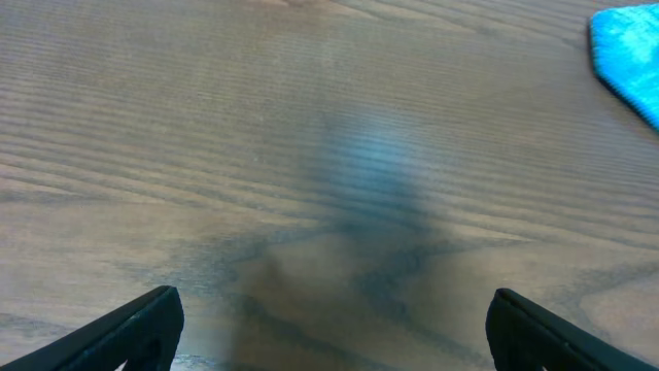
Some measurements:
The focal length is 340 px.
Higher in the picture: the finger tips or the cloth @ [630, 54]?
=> In the picture, the cloth @ [630, 54] appears higher than the finger tips.
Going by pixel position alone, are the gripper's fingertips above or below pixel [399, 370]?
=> In the picture, the gripper's fingertips are above pixel [399, 370].
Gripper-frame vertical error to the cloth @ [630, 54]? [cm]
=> Shift 4.9 cm up.
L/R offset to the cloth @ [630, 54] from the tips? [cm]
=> 25.1 cm to the right, roughly.
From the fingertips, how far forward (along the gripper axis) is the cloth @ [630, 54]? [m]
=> 0.229 m forward.
